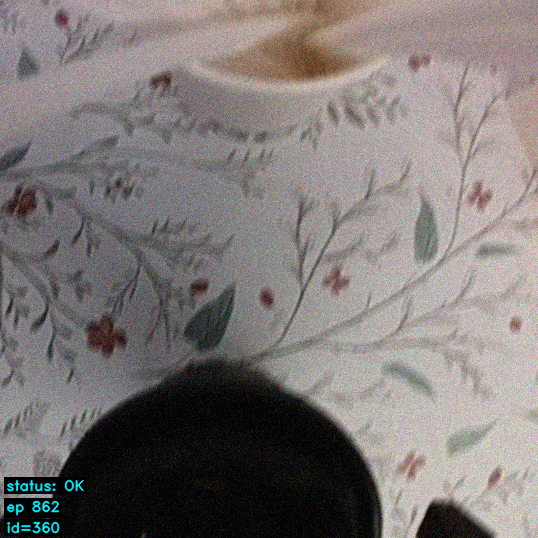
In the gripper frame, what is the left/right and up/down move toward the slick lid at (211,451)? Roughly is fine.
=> 1 cm left, then 1 cm up
